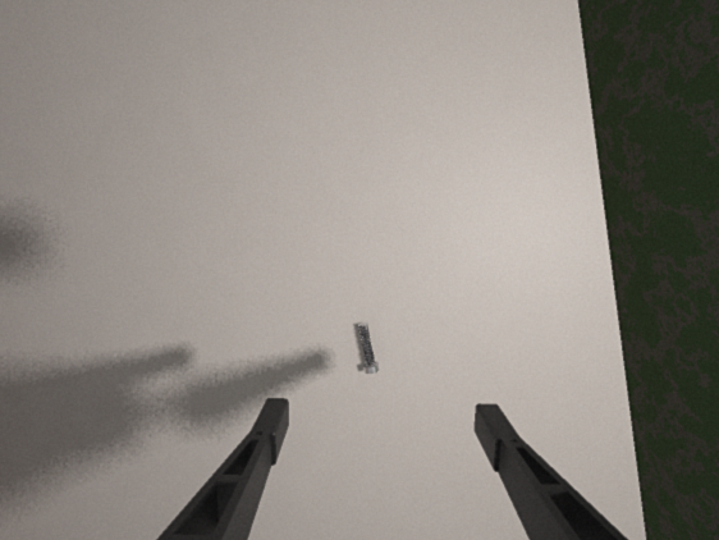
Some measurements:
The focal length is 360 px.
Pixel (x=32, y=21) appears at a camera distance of 260 millimeters.
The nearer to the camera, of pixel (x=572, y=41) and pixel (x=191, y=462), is pixel (x=572, y=41).
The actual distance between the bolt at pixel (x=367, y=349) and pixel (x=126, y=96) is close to 263 millimeters.
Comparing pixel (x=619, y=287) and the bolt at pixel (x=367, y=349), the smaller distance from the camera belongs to the bolt at pixel (x=367, y=349).
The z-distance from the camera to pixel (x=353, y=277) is 280 millimeters.
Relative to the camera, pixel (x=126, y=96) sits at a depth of 265 millimeters.
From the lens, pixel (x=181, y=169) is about 271 millimeters away.
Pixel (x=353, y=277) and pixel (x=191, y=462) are 205 millimeters apart.
